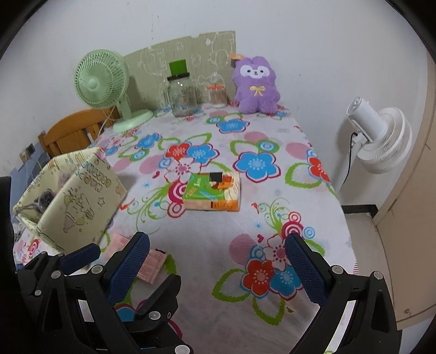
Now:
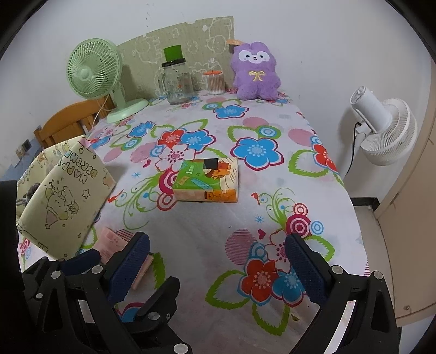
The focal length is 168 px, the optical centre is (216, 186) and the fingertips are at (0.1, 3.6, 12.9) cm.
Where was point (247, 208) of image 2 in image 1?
[248, 216]
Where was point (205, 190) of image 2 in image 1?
[211, 200]
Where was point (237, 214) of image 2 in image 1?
[239, 221]
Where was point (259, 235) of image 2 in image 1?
[258, 239]
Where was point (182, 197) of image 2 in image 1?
[190, 206]
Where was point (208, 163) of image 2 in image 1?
[213, 176]
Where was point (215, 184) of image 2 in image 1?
[220, 195]
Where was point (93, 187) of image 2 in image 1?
[107, 196]
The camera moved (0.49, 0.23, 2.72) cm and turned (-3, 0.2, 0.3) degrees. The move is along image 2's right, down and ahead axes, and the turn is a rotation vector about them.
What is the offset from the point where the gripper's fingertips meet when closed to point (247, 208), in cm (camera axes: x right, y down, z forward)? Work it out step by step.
Same point in image 1: (248, 216)
Lens distortion: small
Corrected for the turn = (248, 216) rotated by (3, -0.2, -0.3) degrees = (247, 207)
Parallax in y = 207 − 208 = -1 px, too small to triangulate
Estimated depth ≈ 18.0 cm
Right of the camera = (x − centre x) × depth ÷ focal length = (247 − 216) × 18.0 ÷ 168 = 3.3 cm
Down from the camera = (y − centre y) × depth ÷ focal length = (208 − 186) × 18.0 ÷ 168 = 2.4 cm
From the fingertips = (right, down, depth) − fingertips = (3.3, 2.4, 18.0) − (0.1, 3.6, 12.9) = (3.2, -1.2, 5.1) cm
Between the fingers? no
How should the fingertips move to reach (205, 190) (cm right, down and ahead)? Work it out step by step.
Same point in image 1: (211, 200)
Lens distortion: small
Corrected for the turn = (211, 200) rotated by (3, -0.2, -0.3) degrees = (210, 191)
Parallax in x = 210 − 205 = 5 px, too small to triangulate
Estimated depth ≈ 17.6 cm
Right of the camera = (x − centre x) × depth ÷ focal length = (205 − 216) × 17.6 ÷ 168 = -1.2 cm
Down from the camera = (y − centre y) × depth ÷ focal length = (190 − 186) × 17.6 ÷ 168 = 0.4 cm
From the fingertips = (right, down, depth) − fingertips = (-1.2, 0.4, 17.6) − (0.1, 3.6, 12.9) = (-1.3, -3.2, 4.7) cm
Between the fingers? no
